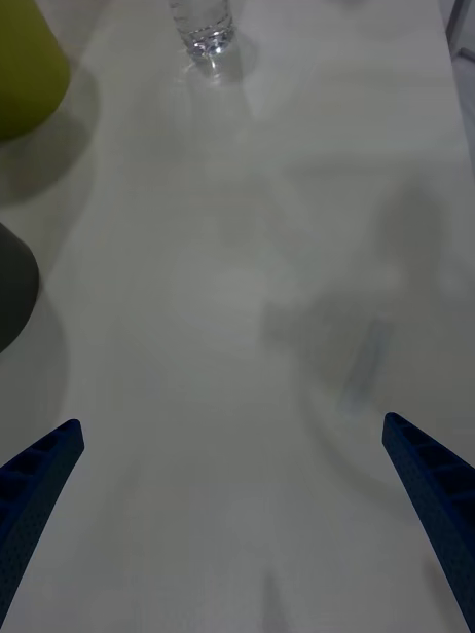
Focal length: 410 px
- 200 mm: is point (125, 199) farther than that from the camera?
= Yes
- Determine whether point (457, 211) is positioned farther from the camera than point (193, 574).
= Yes
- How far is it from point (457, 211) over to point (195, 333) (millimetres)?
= 257
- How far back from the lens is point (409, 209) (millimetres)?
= 363
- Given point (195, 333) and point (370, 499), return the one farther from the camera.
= point (195, 333)
